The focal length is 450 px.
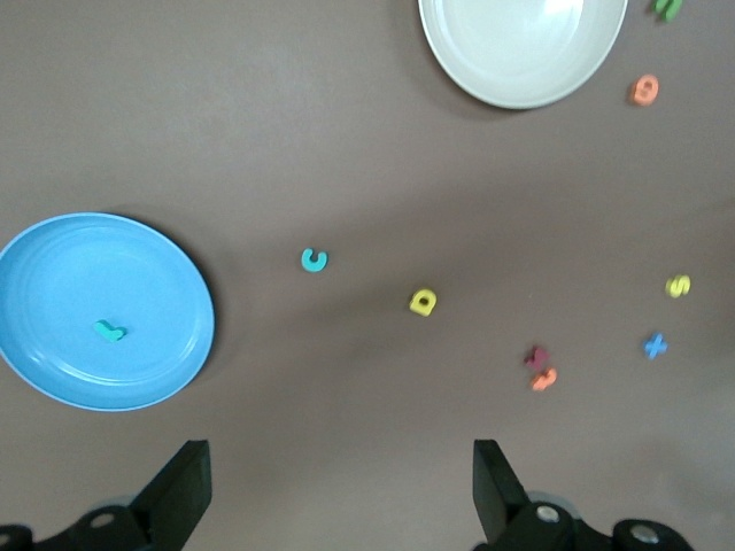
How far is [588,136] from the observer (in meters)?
0.463

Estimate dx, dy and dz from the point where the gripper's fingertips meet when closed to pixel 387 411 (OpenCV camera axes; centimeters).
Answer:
(2.9, 8.9, 34.9)

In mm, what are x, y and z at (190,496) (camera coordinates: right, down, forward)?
(-55, 65, 133)

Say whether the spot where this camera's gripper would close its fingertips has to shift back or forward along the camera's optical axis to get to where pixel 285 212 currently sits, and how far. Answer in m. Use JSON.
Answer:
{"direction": "forward", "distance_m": 0.274}

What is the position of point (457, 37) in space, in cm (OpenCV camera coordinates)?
(8.1, -22.7, 41.2)

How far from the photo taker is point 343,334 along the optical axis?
1.575 ft

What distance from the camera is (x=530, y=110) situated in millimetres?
447

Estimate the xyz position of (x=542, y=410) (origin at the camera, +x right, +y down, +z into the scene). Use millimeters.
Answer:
(211, 160, 545)

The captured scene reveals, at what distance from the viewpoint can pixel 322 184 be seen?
436 millimetres

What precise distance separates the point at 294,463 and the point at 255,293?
209 mm

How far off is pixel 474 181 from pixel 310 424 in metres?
0.320

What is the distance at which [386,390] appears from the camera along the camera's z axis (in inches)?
19.91

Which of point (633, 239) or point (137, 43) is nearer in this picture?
point (137, 43)

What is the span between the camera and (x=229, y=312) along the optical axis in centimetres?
45.5

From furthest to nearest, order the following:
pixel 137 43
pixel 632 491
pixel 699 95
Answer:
pixel 632 491, pixel 699 95, pixel 137 43

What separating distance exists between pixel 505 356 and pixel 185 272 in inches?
14.18

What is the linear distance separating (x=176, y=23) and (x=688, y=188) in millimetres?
552

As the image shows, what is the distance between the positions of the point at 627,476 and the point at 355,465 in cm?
37.4

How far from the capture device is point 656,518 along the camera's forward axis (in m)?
0.623

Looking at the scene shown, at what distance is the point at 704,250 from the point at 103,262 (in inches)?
25.82

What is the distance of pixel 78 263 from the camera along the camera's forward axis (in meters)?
0.416

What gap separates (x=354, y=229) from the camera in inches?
17.81

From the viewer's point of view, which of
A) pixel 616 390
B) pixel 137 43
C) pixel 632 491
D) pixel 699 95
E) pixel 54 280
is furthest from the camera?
pixel 632 491

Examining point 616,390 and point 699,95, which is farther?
point 616,390

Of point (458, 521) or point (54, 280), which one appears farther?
point (458, 521)

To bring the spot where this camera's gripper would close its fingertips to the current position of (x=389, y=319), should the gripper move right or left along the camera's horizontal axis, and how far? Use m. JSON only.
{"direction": "right", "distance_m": 0.031}

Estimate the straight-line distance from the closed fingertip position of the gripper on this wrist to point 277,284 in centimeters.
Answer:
30.9
